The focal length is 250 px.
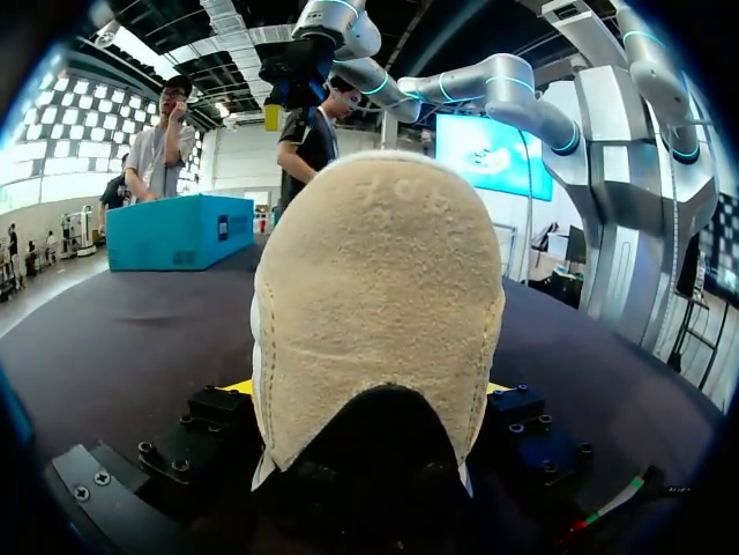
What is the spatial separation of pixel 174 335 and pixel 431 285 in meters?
0.228

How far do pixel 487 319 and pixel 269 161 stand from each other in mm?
7136

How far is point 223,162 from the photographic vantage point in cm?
543.4

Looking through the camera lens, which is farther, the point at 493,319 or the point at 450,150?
the point at 450,150

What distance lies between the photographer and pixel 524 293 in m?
0.394

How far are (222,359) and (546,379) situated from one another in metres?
0.261

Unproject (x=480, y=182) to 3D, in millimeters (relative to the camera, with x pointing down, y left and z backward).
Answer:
(-805, -906, -1684)

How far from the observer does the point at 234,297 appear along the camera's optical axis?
27.7cm

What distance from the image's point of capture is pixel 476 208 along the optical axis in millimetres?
60

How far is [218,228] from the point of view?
43.6 cm

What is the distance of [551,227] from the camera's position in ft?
7.630

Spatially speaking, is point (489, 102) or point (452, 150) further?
point (452, 150)

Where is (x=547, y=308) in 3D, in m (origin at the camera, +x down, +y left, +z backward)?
(0.041, -0.295, -0.319)

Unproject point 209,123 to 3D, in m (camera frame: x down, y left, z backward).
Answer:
(-4.713, 4.656, -4.914)

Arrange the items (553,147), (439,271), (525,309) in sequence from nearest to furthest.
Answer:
1. (439,271)
2. (525,309)
3. (553,147)

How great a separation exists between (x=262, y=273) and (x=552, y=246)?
3.136 m

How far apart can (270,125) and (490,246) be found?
0.324 metres

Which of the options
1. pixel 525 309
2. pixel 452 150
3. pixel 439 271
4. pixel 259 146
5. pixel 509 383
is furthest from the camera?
pixel 259 146

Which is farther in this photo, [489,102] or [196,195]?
[489,102]

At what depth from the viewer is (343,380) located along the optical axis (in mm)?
55

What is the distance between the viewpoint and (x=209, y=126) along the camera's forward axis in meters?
4.983

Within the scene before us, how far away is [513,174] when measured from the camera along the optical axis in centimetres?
151.9

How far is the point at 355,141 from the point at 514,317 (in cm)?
708.7
